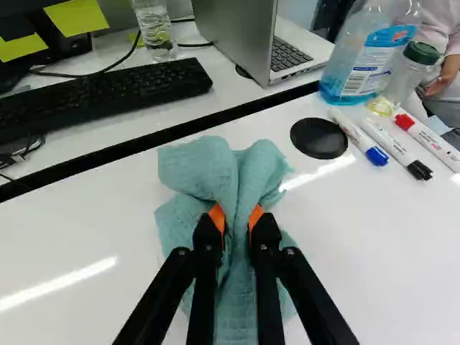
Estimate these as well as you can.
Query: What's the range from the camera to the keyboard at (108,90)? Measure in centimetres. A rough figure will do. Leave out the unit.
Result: 29
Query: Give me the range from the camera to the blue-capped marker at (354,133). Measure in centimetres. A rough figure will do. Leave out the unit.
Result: 26
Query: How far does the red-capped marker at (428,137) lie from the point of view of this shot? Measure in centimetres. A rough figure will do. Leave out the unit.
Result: 26
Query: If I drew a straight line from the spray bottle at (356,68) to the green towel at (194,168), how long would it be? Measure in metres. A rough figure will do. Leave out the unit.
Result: 0.28
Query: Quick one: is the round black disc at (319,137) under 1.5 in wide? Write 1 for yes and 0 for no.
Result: 0
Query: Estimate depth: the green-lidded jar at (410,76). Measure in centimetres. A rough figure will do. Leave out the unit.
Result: 25
